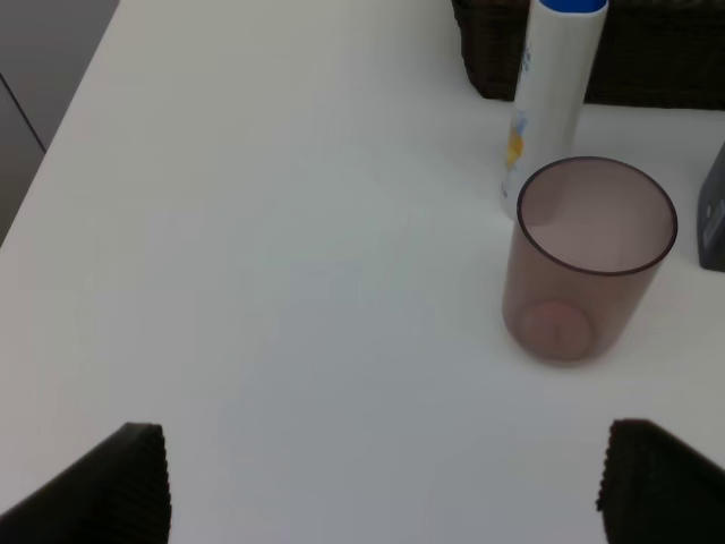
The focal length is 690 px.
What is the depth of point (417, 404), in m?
0.370
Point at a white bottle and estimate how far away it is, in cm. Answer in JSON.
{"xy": [564, 27], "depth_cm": 35.0}
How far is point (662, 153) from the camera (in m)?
0.470
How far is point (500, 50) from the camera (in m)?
0.473
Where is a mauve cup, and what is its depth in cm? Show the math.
Pixel: (595, 232)
Endpoints: (522, 344), (628, 165)
Apparent size = √((628 - 522)² + (344 - 165)²) = 208 px
Actual size ≈ 10.7 cm
Distance from the camera = focal length × actual size / apparent size = 690 × 10.7 / 208 = 35.5 cm
